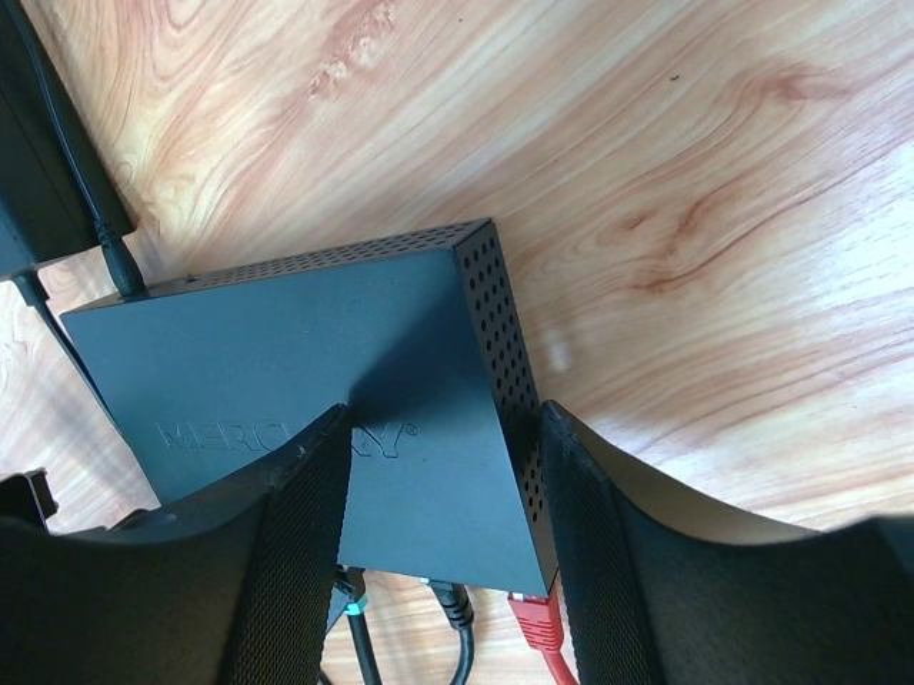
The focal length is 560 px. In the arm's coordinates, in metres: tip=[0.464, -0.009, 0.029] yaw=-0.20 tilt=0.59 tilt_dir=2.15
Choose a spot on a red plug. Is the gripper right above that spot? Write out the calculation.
Red plug: pixel (537, 614)
Where the gripper would land: (446, 415)
Gap right in the picture ≈ 0.030 m
Gap up in the picture ≈ -0.064 m
Picture right, in the arm's axes = (cos(yaw), sin(yaw)) = (cos(-0.20), sin(-0.20)) = (0.980, -0.199)
Picture up, in the arm's axes = (-sin(yaw), cos(yaw)) = (0.199, 0.980)
Move = gap right × picture right + gap up × picture up = 0.030 × (0.980, -0.199) + (-0.064) × (0.199, 0.980) = (0.017, -0.069) m
New position = tip + move = (0.464, -0.009) + (0.017, -0.069) = (0.481, -0.078) m
Length of the move = √(0.017² + (-0.069)²) = 0.071 m
Lined up (within 0.02 m)? 0.071 ≥ 0.02, so no
